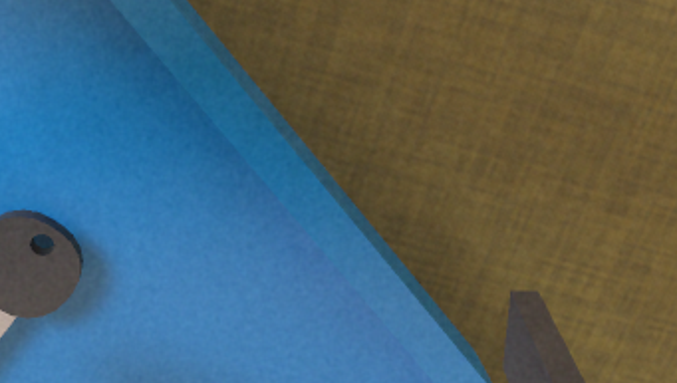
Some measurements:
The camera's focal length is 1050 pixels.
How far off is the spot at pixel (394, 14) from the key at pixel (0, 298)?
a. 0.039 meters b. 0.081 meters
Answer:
b.
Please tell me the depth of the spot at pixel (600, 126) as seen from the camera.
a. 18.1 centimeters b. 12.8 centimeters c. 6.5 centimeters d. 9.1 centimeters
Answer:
a.
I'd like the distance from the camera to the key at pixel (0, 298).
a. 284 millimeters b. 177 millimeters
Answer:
b.
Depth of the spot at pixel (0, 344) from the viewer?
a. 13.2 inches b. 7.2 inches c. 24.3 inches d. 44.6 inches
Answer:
b.
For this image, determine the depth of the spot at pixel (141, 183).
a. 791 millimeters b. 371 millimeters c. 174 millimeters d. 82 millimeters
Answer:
c.
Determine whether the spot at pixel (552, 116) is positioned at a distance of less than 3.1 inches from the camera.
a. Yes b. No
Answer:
b.
